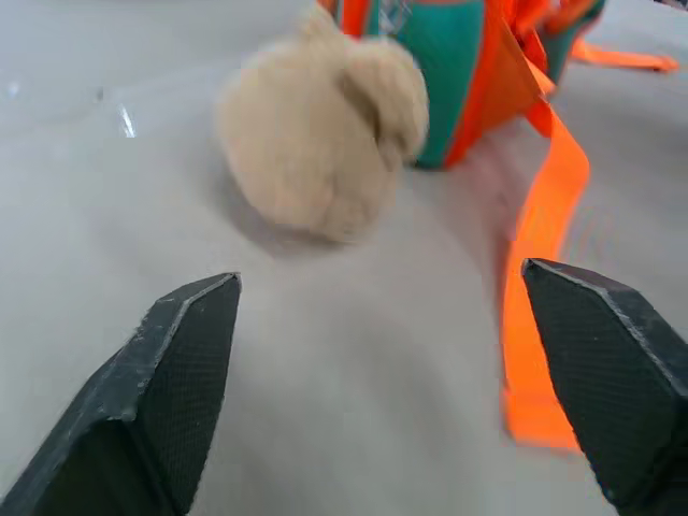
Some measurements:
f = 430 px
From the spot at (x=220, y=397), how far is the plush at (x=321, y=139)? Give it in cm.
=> Around 10.3 cm.
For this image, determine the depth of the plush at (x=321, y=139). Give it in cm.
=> It's about 15.7 cm away.
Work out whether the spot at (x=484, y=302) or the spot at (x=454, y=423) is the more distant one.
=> The spot at (x=484, y=302) is the more distant one.
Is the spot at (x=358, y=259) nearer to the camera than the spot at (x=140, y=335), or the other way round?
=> Closer: the spot at (x=140, y=335)
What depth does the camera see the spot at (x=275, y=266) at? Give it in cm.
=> Roughly 18.1 cm.
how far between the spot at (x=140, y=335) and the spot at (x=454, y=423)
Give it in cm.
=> Just about 10.6 cm.
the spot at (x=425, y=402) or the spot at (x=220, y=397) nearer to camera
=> That would be the spot at (x=220, y=397).
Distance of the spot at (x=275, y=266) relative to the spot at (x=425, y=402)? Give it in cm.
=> roughly 8.2 cm
